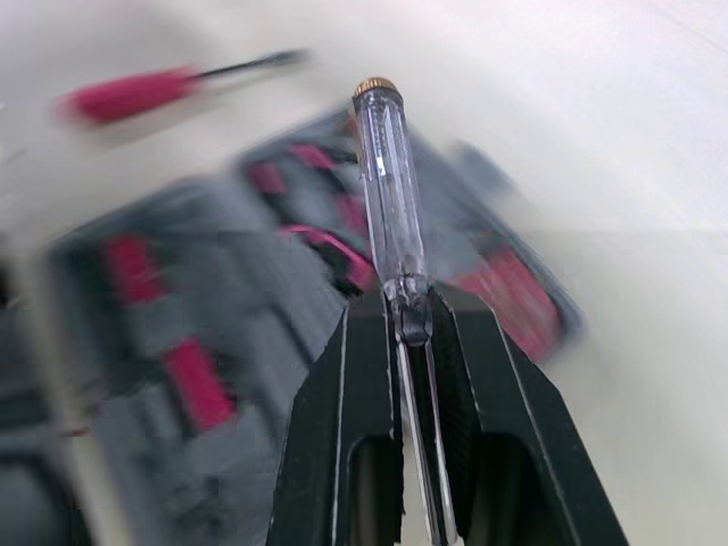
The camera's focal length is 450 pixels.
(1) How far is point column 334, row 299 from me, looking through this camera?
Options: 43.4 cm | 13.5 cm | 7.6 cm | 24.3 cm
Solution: 24.3 cm
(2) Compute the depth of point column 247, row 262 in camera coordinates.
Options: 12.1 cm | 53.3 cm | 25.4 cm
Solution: 25.4 cm
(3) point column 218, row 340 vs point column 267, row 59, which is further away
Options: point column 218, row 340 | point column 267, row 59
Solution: point column 267, row 59
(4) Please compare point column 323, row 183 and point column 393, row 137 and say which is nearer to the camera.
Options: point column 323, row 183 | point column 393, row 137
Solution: point column 393, row 137
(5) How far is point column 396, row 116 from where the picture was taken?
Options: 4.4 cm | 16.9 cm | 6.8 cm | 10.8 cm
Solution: 10.8 cm
